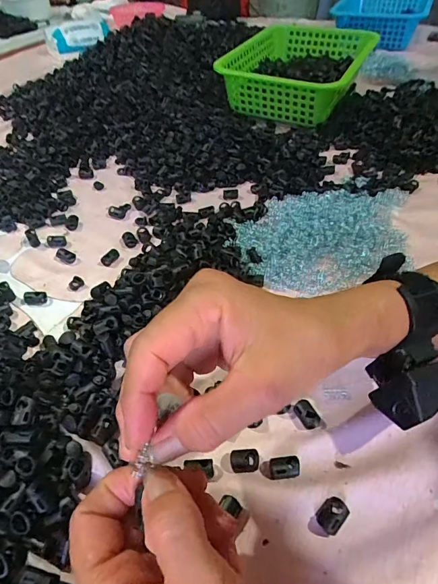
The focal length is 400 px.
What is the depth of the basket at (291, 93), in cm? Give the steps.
Edges: (213, 65), (355, 78)
Actual size ~ 25.8 cm
Size in pixels = sqrt((355 - 213)**2 + (78 - 65)**2) = 143 px
Depth = focal length * actual size / size in pixels = 400 * 25.8 / 143 = 72.2 cm
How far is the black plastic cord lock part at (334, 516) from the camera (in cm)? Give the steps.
Edges: (342, 501), (321, 529)
Actual size ~ 2.2 cm
Size in pixels = sqrt((342 - 321)**2 + (529 - 501)**2) = 35 px
Depth = focal length * actual size / size in pixels = 400 * 2.2 / 35 = 25.1 cm
